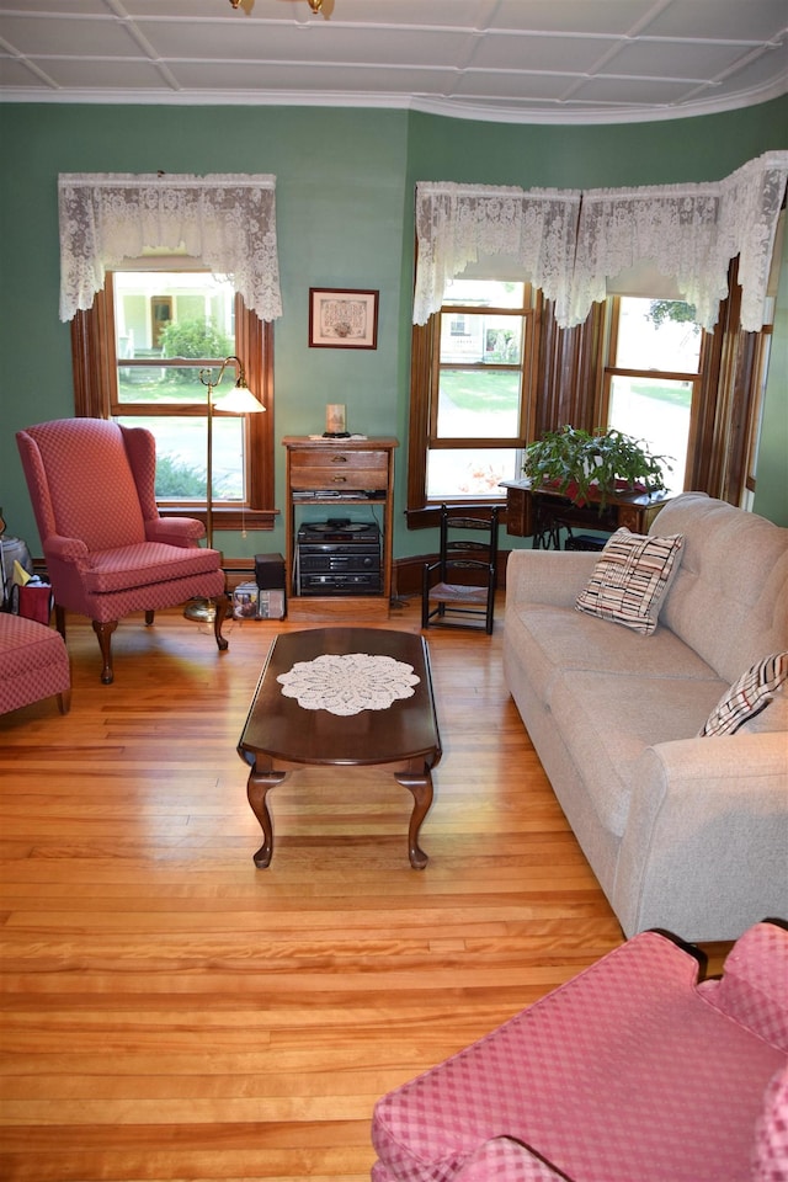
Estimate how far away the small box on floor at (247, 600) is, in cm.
575.0
